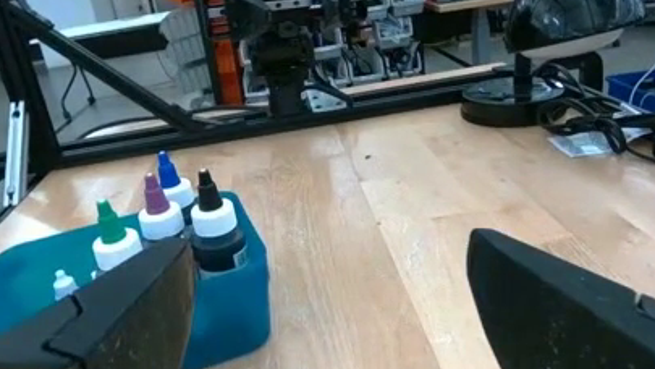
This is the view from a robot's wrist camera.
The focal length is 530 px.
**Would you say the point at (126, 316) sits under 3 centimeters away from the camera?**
no

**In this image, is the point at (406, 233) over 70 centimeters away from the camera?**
no

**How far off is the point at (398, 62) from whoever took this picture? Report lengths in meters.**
Roughly 2.40 meters from the viewpoint.

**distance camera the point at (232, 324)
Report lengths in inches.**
Approximately 13 inches.

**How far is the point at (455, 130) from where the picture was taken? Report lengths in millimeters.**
Around 682 millimeters.

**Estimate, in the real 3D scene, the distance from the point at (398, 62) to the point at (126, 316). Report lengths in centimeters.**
Best guess: 243 centimeters.

